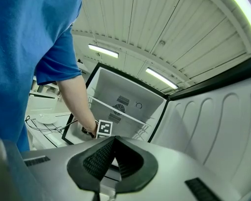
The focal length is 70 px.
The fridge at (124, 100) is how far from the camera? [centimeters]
The camera is 54.9 centimetres from the fridge at (124, 100).
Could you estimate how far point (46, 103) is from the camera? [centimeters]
52.7 centimetres.
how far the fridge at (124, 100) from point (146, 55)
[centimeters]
About 203.4 centimetres apart.
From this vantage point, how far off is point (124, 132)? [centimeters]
52.9 centimetres from the camera.
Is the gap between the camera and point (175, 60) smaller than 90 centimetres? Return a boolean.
False
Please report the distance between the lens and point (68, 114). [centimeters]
Depth: 66.1 centimetres.
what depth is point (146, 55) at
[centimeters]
Depth: 197.1 centimetres.
